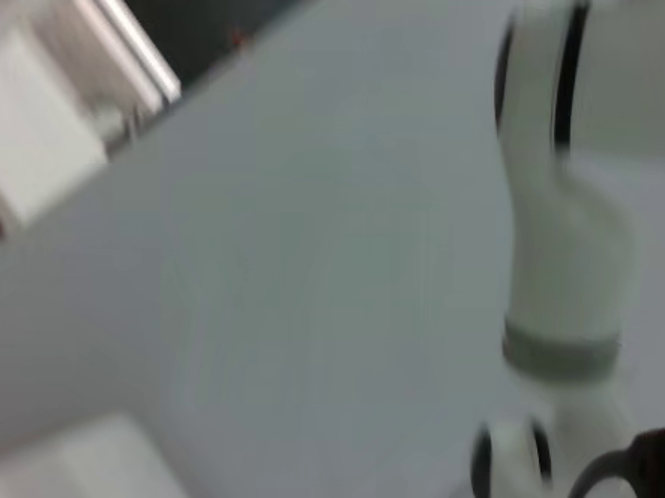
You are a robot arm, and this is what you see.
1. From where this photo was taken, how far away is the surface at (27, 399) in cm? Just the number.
74
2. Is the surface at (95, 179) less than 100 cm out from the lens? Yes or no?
yes
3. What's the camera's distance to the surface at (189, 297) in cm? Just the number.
73
